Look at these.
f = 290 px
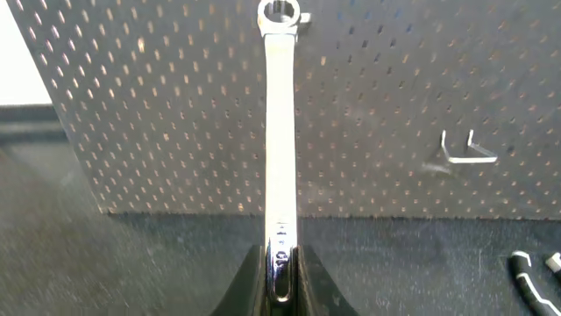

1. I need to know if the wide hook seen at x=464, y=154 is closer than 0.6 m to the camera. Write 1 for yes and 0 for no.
1
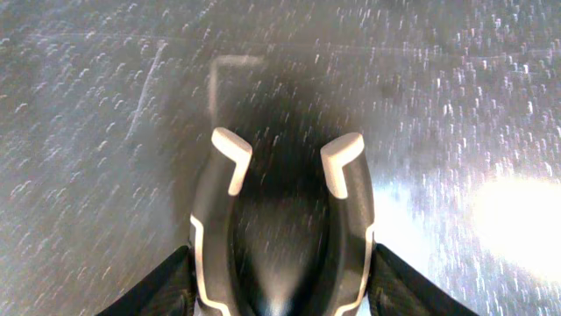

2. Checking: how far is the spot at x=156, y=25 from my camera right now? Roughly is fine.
about 0.09 m
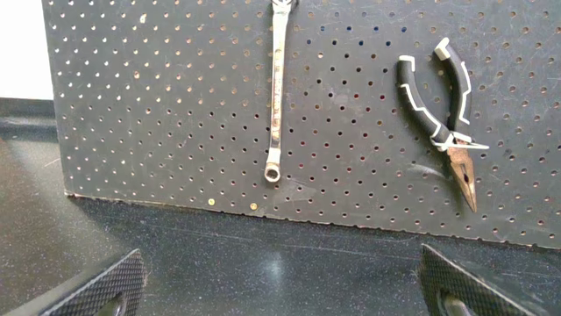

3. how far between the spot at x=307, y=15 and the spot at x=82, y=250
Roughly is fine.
about 0.33 m
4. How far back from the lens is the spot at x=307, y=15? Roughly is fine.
about 0.28 m
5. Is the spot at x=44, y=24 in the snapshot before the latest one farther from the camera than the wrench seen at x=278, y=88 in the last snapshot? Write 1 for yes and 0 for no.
0
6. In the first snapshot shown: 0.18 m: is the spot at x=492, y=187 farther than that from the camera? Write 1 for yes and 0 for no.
1
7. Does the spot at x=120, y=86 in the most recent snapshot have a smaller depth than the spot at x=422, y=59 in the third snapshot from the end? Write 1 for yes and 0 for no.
0
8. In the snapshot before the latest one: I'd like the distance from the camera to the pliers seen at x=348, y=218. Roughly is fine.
about 0.08 m
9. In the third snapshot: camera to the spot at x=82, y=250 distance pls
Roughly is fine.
about 0.30 m
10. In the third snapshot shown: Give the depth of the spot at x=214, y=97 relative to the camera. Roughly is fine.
about 0.32 m
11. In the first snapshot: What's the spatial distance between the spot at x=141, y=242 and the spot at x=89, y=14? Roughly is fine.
about 0.26 m
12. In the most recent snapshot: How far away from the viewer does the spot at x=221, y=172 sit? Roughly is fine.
about 0.34 m
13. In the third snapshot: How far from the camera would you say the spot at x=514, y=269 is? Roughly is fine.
about 0.27 m
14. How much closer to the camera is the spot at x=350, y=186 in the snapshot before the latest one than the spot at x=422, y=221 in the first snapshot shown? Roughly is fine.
0.27 m
